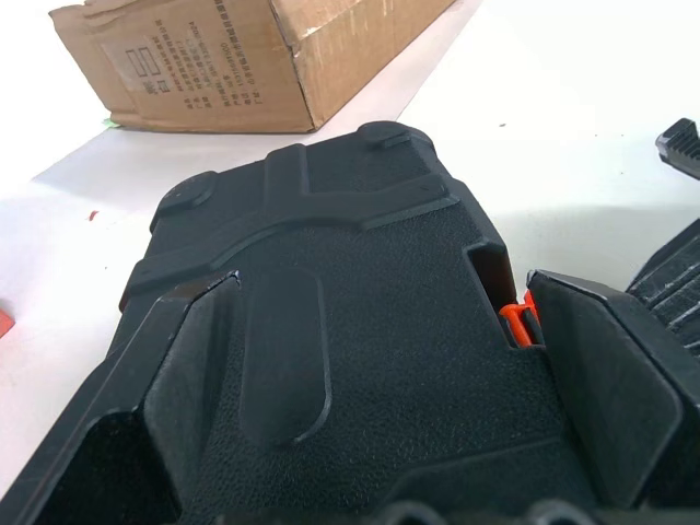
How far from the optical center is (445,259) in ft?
0.37

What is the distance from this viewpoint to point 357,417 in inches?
3.50

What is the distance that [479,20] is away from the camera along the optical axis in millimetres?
440

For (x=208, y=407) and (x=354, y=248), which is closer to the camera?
(x=208, y=407)

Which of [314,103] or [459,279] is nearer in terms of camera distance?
[459,279]

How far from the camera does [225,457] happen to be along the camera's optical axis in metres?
0.09

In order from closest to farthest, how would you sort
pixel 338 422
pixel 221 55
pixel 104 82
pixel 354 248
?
pixel 338 422 < pixel 354 248 < pixel 221 55 < pixel 104 82

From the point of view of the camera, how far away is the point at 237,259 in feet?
0.44

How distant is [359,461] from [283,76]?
12.01 inches

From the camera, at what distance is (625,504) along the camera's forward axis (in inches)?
2.60

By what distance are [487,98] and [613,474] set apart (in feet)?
0.97

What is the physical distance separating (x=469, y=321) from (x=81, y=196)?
0.38 meters

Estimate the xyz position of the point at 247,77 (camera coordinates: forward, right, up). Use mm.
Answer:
(338, -82, 147)

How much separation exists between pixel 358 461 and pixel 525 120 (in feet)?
0.86

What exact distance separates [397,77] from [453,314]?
338 millimetres

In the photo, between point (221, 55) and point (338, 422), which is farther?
point (221, 55)

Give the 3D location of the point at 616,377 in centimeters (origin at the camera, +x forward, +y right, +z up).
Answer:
(6.9, 4.2, -1.8)

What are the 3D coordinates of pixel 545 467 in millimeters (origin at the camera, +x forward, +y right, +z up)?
(76, 34, -36)

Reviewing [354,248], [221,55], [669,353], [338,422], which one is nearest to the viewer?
[669,353]

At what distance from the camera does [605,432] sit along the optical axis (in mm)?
71

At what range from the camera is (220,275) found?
9.5 centimetres

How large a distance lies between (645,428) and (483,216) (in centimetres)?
7.6

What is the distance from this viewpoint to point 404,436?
0.277 ft
